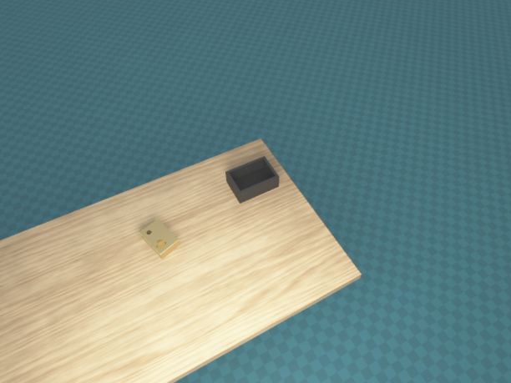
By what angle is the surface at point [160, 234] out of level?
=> 1°
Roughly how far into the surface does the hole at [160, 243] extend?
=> 0.018 meters
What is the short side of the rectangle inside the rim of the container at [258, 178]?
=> 0.069 meters
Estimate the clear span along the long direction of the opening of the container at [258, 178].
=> 0.105 meters
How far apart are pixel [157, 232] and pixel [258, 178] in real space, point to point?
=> 0.304 meters
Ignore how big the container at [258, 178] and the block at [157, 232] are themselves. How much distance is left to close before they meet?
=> 0.186 meters
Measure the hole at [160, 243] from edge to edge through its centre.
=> 0.025 meters
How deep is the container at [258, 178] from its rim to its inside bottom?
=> 0.037 meters
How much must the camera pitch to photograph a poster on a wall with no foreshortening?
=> 54°
